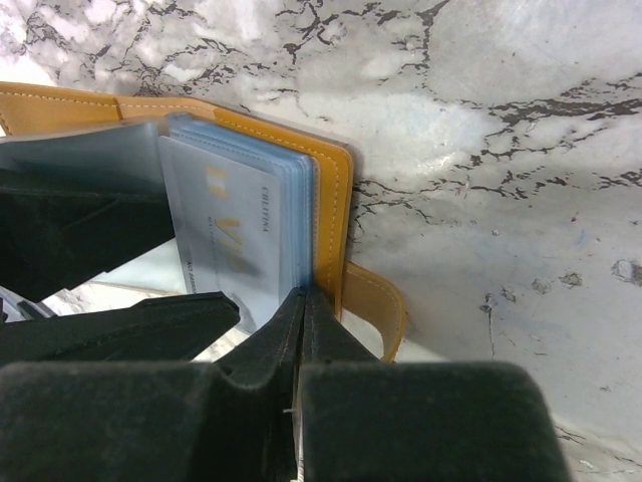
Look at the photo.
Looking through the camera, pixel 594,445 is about eleven centimetres away.
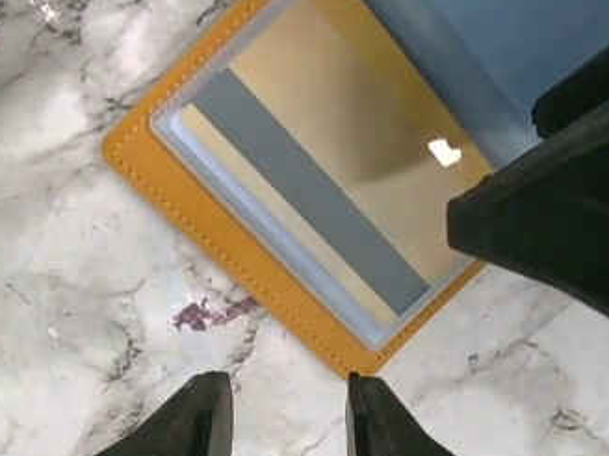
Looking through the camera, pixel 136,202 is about twenty centimetres away.
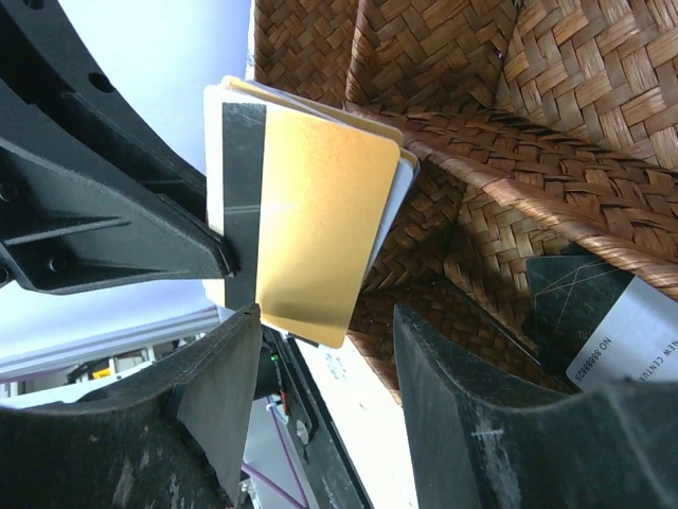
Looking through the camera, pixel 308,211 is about twelve centimetres away.
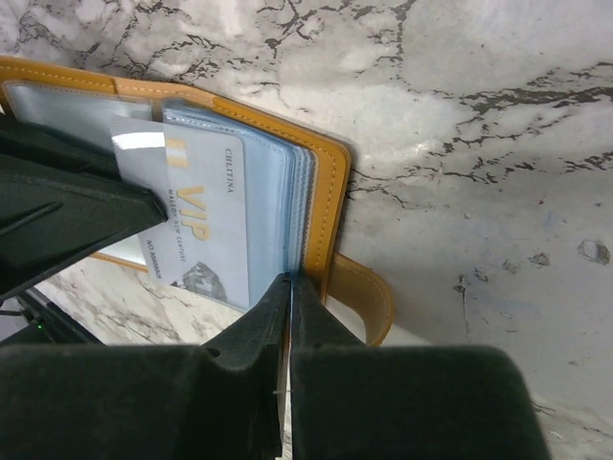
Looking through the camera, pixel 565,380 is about eleven centimetres away.
